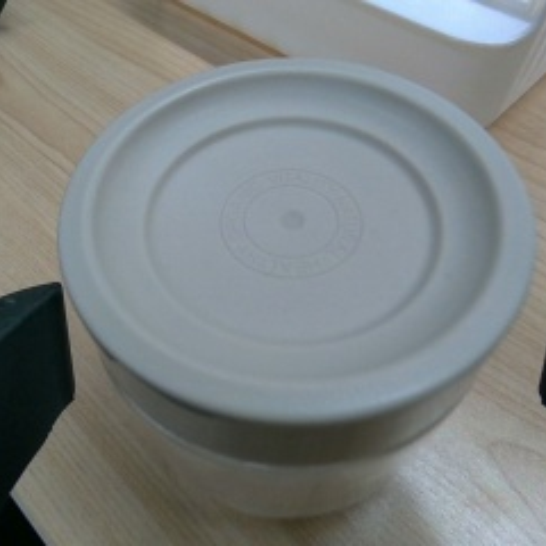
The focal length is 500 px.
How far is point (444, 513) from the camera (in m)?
0.13
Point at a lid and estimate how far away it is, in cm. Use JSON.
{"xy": [296, 217], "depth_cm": 9.0}
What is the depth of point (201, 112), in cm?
10.3
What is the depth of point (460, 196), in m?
0.09
